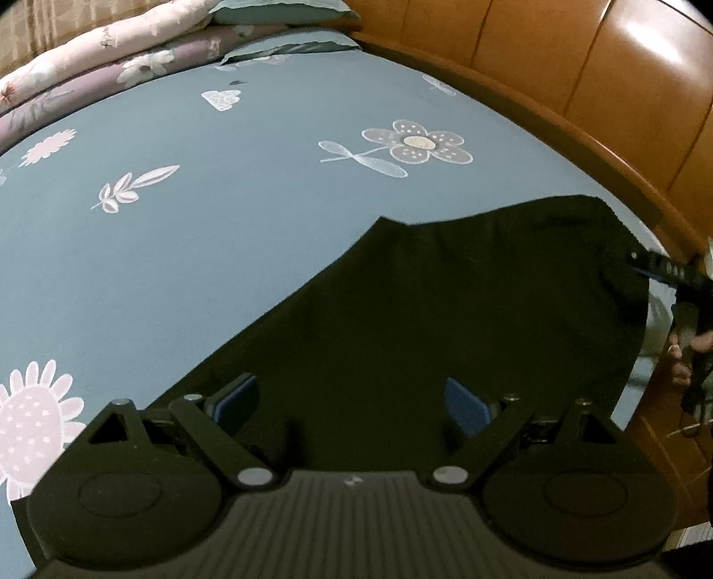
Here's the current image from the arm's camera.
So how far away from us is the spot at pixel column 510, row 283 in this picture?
About 267 millimetres

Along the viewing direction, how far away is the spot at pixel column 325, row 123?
About 447 millimetres

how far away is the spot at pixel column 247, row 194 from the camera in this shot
About 325 millimetres

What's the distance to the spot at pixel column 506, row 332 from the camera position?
About 240 millimetres

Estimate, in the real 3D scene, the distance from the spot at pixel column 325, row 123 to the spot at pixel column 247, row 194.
About 209 millimetres

